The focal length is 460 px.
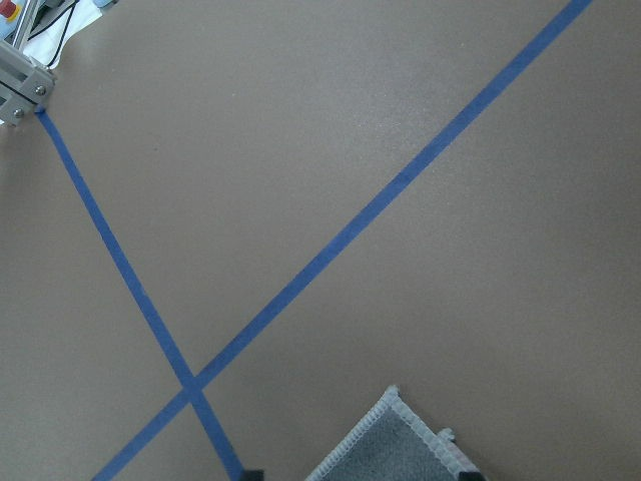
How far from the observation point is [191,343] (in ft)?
0.990

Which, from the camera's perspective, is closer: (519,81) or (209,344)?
(519,81)

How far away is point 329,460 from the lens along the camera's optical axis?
0.238m

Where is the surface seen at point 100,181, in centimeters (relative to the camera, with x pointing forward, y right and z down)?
(40.0, -19.1, -4.9)

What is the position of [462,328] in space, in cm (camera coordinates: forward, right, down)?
(23.4, 7.2, 4.5)

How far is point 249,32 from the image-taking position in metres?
0.384

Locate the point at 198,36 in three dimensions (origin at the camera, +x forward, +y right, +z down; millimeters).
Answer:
(412, -109, -180)

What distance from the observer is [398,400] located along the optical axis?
0.768 feet

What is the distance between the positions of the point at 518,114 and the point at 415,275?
10.8cm

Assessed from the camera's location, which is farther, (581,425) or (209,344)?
(209,344)

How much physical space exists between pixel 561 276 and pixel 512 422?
0.240ft

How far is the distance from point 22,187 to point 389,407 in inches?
16.19

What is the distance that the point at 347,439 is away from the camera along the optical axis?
0.238m

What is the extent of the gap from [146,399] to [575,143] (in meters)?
0.297

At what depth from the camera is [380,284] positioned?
0.261 meters

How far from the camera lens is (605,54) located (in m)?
0.251

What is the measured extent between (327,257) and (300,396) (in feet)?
0.268

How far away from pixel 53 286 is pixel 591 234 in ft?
1.268

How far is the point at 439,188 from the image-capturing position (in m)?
0.266

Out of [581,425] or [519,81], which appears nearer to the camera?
[581,425]

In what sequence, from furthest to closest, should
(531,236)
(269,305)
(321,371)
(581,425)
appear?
(269,305)
(321,371)
(531,236)
(581,425)

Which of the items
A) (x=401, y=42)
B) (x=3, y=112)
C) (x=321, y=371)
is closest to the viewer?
(x=321, y=371)

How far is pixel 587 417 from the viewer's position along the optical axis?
0.200 metres
